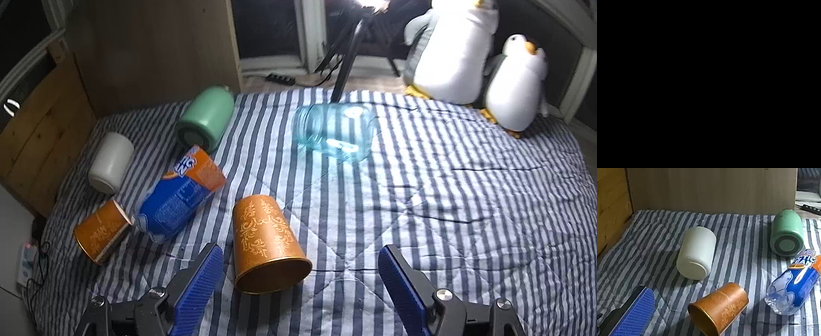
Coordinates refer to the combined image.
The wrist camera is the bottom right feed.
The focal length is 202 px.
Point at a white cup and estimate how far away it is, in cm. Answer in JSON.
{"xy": [696, 252], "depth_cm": 38.9}
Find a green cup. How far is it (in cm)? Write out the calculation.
Position in the image: (786, 233)
Edge pixels: (770, 234), (803, 232)
Span in the image = √((803 − 770)² + (234 − 232)²) = 33 px
Physical span ≈ 7.3 cm
Depth = focal length × physical span / span in the image = 202 × 7.3 / 33 = 44.7 cm
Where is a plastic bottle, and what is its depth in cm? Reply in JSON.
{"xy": [797, 284], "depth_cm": 31.4}
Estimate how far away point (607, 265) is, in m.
0.438
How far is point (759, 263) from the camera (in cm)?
44.0
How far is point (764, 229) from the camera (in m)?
0.535
